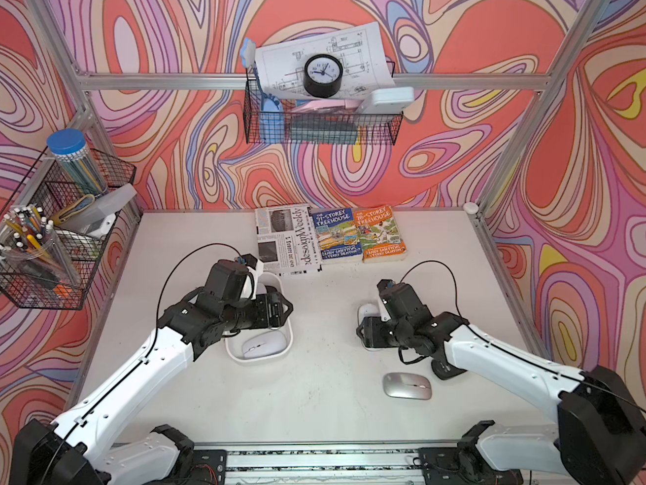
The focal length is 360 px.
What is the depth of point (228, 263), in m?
0.634
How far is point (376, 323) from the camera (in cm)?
78.0
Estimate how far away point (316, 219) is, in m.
1.171
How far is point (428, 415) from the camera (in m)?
0.835
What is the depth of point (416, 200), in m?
1.246
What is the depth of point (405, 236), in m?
1.161
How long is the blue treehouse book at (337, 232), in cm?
19.2
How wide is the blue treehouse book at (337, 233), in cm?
13.4
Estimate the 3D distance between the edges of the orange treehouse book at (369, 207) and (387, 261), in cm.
20.4
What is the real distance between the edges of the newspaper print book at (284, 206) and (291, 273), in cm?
24.8
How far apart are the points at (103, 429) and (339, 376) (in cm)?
57.8
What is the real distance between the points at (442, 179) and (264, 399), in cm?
87.4
